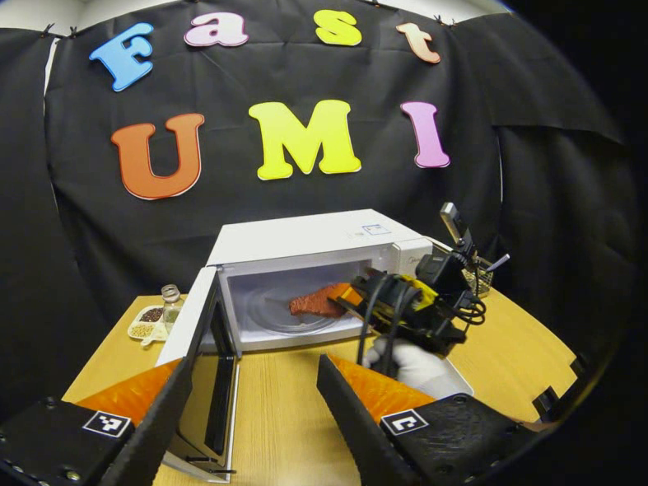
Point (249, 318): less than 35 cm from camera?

no

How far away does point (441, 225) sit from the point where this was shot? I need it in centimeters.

97.4 cm or so.

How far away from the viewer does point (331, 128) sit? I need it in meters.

Approximately 0.785 m.

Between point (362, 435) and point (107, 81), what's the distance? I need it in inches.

Looks like 41.7 in.

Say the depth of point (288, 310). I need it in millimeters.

It's 565 mm away.

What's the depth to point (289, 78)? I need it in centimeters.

70.0 cm from the camera.

